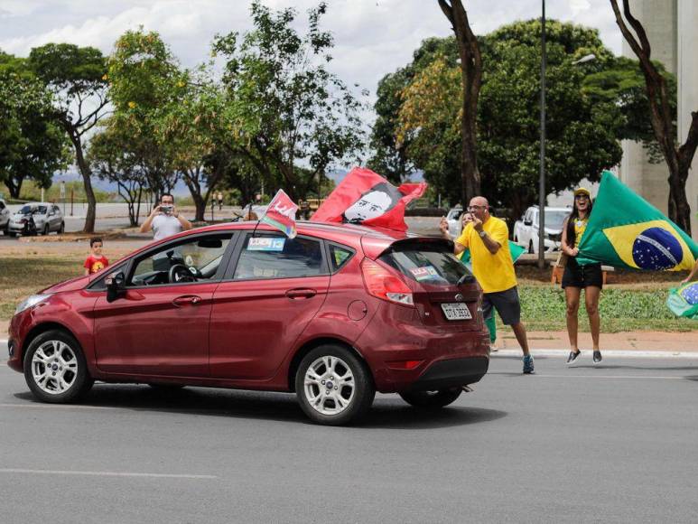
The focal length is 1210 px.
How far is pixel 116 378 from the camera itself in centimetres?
965

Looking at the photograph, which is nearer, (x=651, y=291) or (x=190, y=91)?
(x=651, y=291)

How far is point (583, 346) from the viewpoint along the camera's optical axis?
15500mm

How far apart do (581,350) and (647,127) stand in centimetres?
3803

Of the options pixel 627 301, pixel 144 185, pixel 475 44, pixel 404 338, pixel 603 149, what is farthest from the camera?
pixel 144 185

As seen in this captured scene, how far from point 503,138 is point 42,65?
19.9m

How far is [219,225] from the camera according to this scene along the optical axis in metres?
9.54

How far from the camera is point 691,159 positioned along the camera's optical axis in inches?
1139

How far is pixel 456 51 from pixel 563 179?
2078cm

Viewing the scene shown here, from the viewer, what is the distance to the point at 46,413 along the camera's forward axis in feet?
31.1

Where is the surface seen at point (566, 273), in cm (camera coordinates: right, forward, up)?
(231, 1285, -12)

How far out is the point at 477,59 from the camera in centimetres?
2667

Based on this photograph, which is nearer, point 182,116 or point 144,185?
point 182,116

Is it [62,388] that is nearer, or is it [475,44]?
[62,388]

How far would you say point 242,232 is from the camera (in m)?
9.36

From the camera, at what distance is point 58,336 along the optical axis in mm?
9797

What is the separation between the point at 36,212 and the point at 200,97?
1989cm

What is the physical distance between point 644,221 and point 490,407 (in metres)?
3.99

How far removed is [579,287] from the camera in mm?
12820

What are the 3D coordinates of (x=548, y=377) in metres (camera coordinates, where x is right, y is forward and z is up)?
(2.01, 12.20, -1.16)

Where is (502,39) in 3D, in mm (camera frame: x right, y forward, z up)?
(8947, 70562, 12974)

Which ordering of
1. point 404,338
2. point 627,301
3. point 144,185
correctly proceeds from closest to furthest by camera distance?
point 404,338 < point 627,301 < point 144,185

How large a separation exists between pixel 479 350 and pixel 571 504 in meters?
2.89
